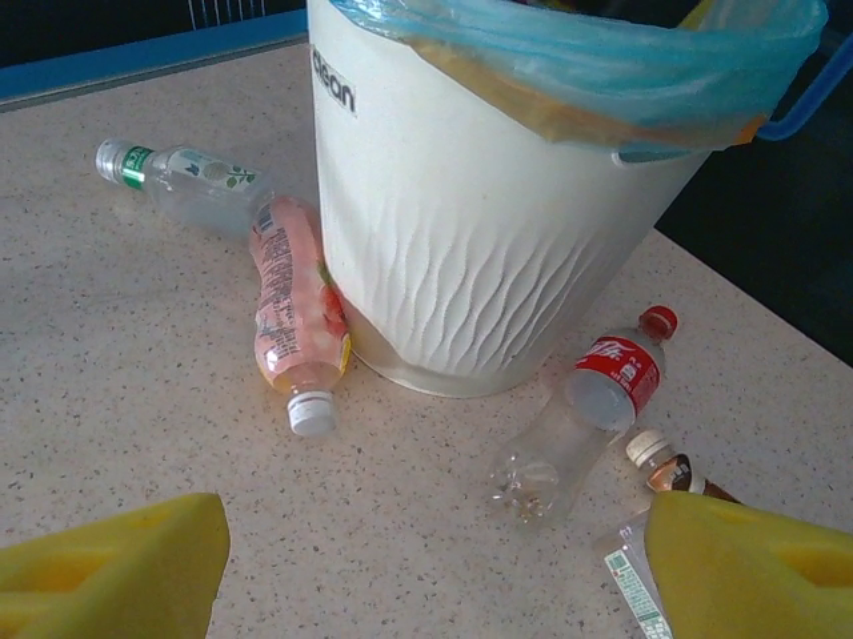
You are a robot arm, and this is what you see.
Cropping away the lower part of the picture bit by bit, which of the brown bottle at pixel <671, 471> or the pink bottle at pixel <303, 336> is the last to remain?
the pink bottle
Treated as a south-up map, would the pink bottle at pixel <303, 336> lie to the south of the brown bottle at pixel <671, 471>?
yes
Turn the picture a quarter turn clockwise: would the pink bottle at pixel <303, 336> be above or below the brown bottle at pixel <671, 471>?
above
If this photo were flipped top-to-bottom, would the pink bottle at pixel <303, 336> be to the left or right of the brown bottle at pixel <671, 471>?
left
